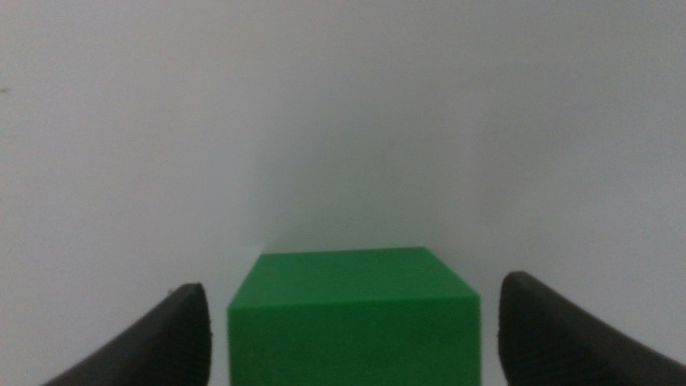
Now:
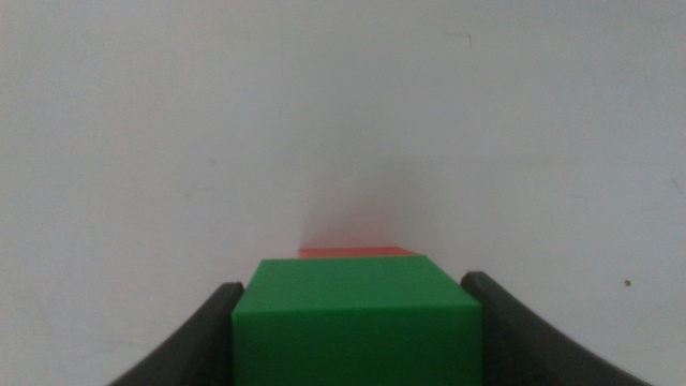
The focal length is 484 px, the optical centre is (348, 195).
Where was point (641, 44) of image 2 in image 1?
out of view
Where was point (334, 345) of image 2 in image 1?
moved
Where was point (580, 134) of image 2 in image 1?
out of view
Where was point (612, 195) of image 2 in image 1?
out of view
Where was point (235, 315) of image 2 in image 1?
on the gripper
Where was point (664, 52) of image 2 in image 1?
out of view
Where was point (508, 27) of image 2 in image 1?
out of view
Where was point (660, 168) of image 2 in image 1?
out of view
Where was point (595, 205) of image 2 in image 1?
out of view
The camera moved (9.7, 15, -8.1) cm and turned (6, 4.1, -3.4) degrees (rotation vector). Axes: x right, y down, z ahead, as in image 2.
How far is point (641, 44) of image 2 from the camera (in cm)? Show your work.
In image 1: out of view, so can't triangulate
Depth by eye ≈ 25.5 cm
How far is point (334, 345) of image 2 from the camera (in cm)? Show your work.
In image 1: it moved, so can't triangulate
Depth by eye ≈ 10.3 cm
